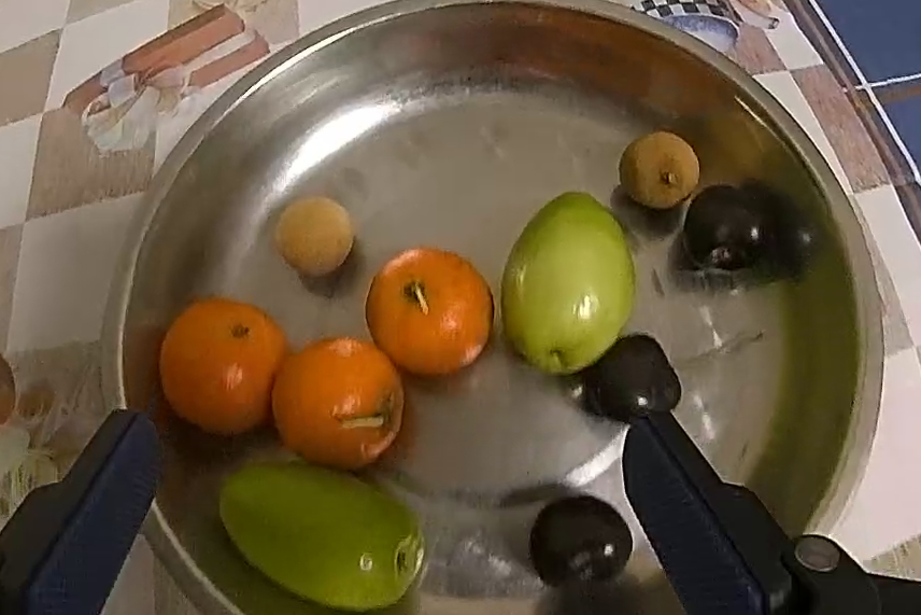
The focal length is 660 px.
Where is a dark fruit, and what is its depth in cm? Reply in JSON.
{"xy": [578, 537], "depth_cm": 15.4}
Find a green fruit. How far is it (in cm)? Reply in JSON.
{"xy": [565, 295], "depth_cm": 17.0}
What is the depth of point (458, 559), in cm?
17.3
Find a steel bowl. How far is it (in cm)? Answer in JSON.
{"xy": [440, 115], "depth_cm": 24.3}
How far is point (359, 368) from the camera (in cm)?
17.4
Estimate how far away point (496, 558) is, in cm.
17.2
